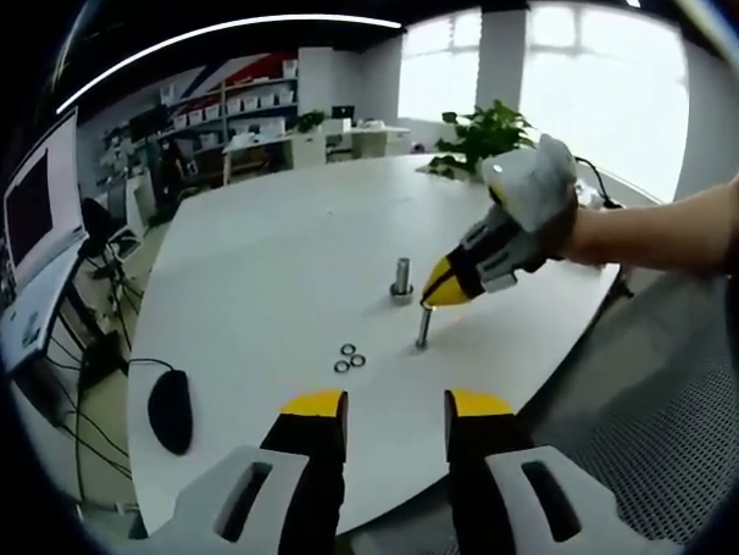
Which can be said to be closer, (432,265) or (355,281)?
(355,281)

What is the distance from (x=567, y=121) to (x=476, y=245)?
2.597m

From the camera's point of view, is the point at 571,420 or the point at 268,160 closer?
the point at 571,420

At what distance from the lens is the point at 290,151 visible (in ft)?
9.226

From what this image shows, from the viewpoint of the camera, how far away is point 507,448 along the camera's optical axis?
0.057 metres

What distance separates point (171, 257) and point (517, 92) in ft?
10.076

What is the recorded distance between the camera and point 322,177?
94.6cm

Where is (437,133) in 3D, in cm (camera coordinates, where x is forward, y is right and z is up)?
(322.1, 93.7, 208.7)

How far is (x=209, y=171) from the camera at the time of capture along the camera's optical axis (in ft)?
13.480

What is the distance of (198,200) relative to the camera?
851 mm

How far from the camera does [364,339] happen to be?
323 mm

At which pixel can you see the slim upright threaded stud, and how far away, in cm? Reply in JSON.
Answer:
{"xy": [423, 328], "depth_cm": 29.2}

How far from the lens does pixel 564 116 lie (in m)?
1.554

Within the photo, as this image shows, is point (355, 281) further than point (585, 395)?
Yes

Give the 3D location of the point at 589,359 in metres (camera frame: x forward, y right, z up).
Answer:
(0.256, 0.313, -0.120)

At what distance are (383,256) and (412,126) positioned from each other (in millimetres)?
4005

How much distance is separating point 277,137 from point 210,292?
10.200 feet

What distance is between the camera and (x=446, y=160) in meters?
0.894
